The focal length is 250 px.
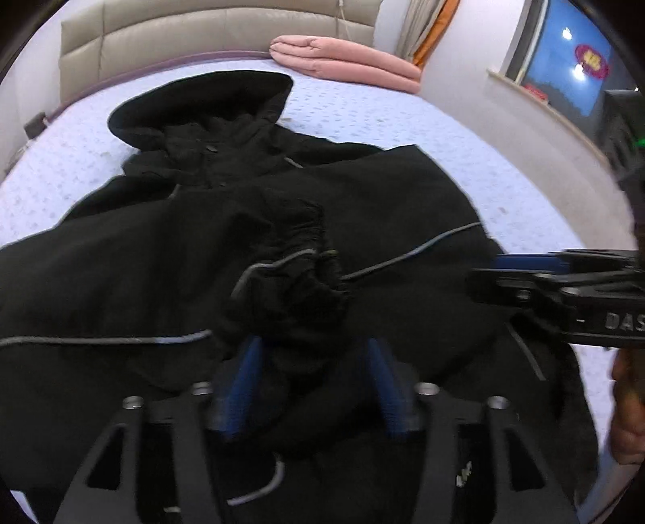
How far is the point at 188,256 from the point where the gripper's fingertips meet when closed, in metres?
0.09

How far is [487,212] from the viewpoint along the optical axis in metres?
0.35

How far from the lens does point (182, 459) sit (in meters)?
0.04

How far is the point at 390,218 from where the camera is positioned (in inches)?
8.19

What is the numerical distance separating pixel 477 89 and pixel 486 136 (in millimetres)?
366

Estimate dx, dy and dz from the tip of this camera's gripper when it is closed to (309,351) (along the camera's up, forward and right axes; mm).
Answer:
(-8, 1, -5)

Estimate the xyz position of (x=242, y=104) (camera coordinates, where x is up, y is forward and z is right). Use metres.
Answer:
(0.261, 0.306, -0.117)

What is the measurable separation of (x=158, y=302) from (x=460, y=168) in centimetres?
57.2

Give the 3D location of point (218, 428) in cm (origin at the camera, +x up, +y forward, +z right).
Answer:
(-4.4, 5.7, -2.8)

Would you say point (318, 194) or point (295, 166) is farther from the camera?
point (295, 166)

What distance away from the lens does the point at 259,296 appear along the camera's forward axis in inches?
4.77

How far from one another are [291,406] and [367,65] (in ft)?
3.82

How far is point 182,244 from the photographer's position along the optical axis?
0.14m

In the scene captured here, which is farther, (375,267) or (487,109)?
(487,109)

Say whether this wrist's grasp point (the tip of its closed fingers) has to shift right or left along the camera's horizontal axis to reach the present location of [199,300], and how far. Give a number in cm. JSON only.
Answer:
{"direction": "left", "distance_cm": 6.8}

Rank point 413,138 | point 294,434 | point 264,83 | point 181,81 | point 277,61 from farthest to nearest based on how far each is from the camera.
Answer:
point 277,61 > point 413,138 > point 264,83 > point 181,81 > point 294,434

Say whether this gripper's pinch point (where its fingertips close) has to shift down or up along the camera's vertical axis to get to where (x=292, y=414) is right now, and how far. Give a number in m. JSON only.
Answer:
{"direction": "down", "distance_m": 0.040}

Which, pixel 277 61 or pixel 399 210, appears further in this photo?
pixel 277 61

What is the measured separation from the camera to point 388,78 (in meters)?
0.81

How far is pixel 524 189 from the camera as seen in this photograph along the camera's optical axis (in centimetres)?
53.0

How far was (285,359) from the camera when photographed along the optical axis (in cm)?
12.6

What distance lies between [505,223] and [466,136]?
0.53 meters

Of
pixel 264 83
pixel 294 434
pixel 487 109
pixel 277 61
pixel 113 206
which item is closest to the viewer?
pixel 294 434

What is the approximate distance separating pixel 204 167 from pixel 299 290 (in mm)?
192

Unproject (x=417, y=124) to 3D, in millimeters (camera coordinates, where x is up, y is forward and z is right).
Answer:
(416, 567, 278)

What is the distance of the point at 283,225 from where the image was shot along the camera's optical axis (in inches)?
5.81

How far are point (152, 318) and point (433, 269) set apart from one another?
204 millimetres
